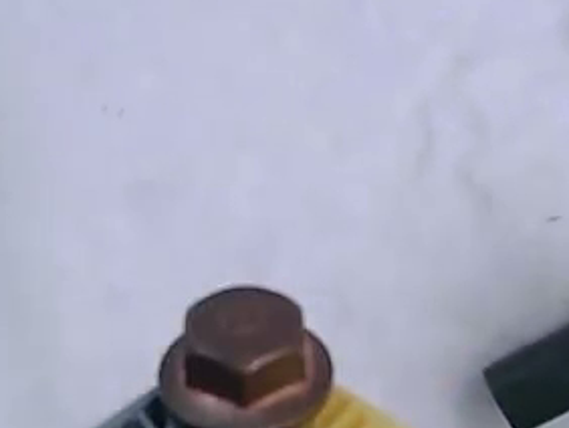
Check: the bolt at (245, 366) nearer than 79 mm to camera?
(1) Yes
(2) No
2
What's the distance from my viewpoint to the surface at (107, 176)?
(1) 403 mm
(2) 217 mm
2
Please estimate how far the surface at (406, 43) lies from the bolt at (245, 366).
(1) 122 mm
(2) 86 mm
1
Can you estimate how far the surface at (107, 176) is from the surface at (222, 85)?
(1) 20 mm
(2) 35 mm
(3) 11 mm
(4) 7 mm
2
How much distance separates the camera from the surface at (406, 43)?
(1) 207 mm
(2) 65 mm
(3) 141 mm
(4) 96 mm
1
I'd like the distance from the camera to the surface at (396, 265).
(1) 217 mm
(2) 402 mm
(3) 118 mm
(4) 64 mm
1
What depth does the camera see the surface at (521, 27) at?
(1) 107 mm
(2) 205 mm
2
